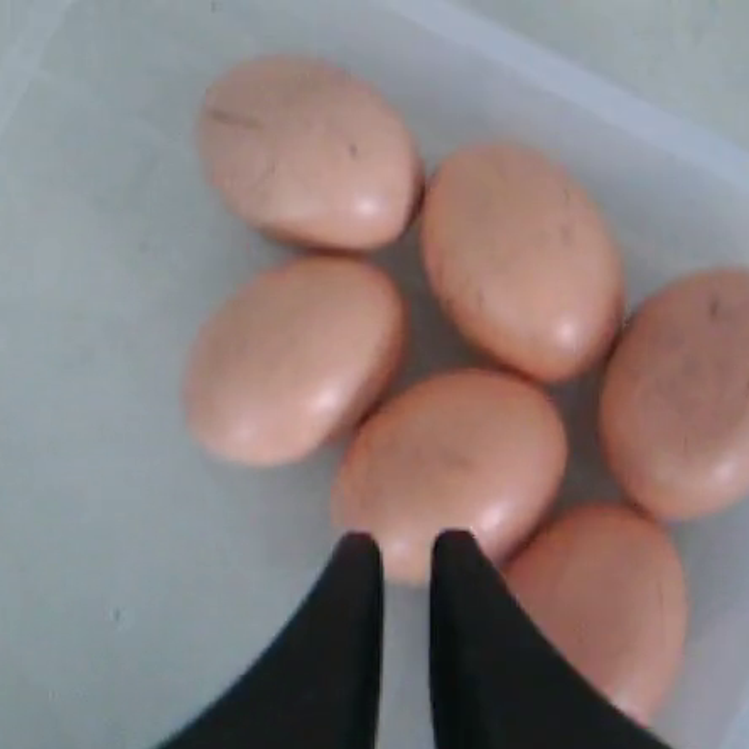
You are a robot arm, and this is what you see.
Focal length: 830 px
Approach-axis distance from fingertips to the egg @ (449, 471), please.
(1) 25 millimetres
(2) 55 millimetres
(2) 55 millimetres
